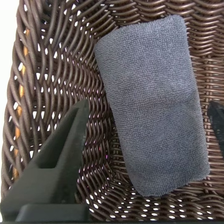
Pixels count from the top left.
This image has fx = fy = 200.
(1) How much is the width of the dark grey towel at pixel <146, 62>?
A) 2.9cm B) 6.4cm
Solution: B)
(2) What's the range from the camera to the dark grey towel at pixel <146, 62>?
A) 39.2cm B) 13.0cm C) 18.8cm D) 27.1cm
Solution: B)
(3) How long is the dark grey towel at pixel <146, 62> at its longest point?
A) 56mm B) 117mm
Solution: B)
